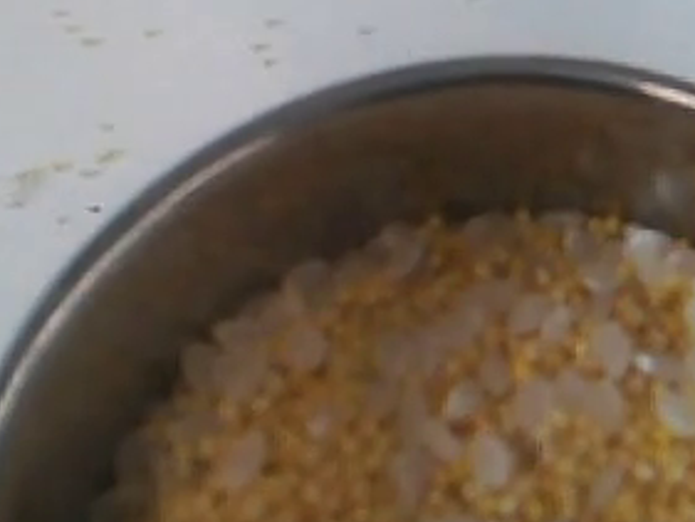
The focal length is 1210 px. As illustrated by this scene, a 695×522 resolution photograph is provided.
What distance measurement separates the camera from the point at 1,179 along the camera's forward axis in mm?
187

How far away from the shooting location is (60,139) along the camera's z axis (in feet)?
0.624

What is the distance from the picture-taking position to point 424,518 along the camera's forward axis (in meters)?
0.087

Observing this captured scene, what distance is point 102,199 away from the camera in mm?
183

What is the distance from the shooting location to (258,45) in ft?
0.649

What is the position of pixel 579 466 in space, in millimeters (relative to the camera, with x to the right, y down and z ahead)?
(17, 15, 91)

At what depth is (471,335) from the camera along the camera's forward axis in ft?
0.335

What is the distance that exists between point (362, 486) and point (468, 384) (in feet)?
0.046

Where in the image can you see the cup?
[443,137]

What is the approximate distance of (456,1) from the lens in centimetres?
20.0

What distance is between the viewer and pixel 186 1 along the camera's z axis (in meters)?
0.205

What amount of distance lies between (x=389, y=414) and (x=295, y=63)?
0.351 feet

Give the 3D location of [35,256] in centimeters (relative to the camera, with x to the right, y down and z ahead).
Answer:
(-4.3, -0.1, 17.9)
